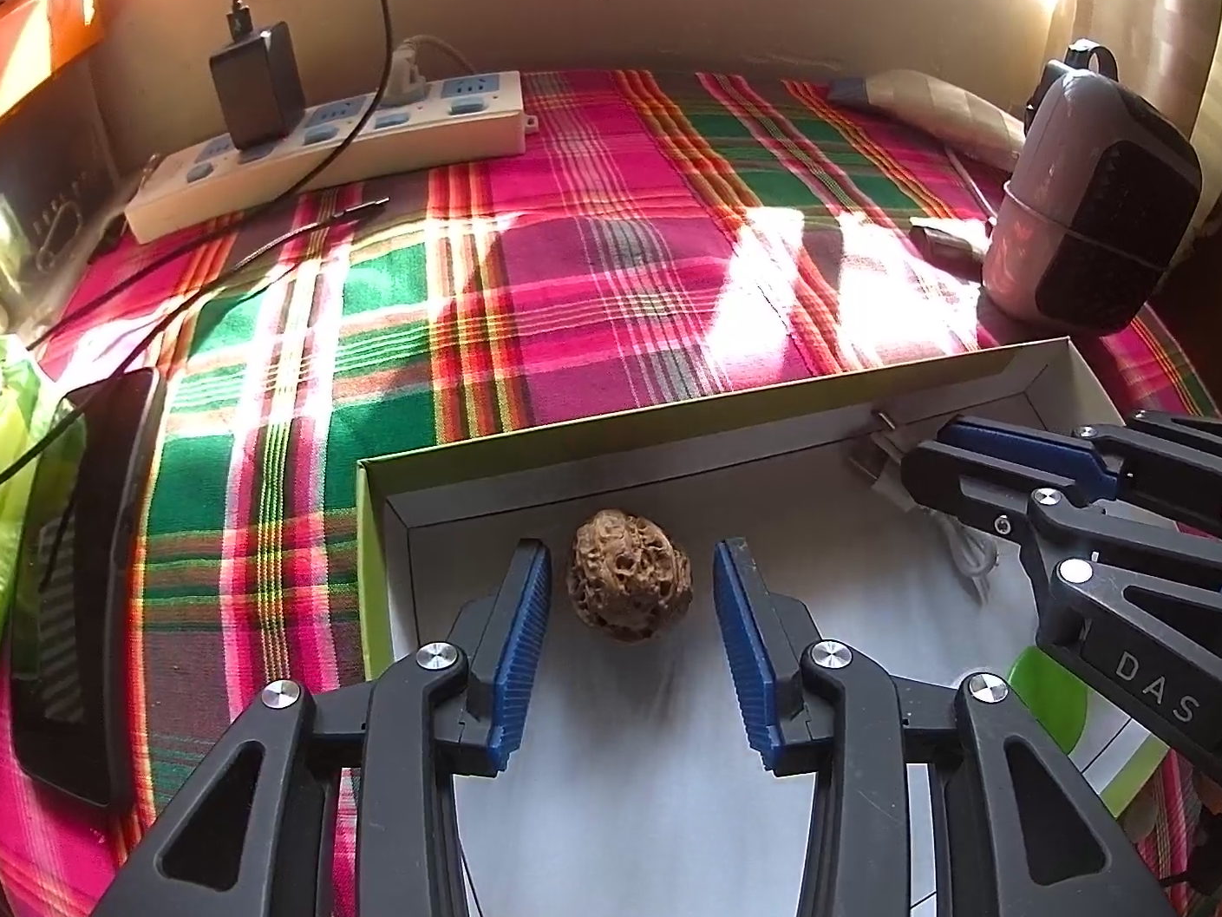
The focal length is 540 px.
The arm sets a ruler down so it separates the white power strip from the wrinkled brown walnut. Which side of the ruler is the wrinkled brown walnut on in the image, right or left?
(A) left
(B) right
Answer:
B
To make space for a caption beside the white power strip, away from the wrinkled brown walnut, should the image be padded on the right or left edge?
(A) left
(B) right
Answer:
A
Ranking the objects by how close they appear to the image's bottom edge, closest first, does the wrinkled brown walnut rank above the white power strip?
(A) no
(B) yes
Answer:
B
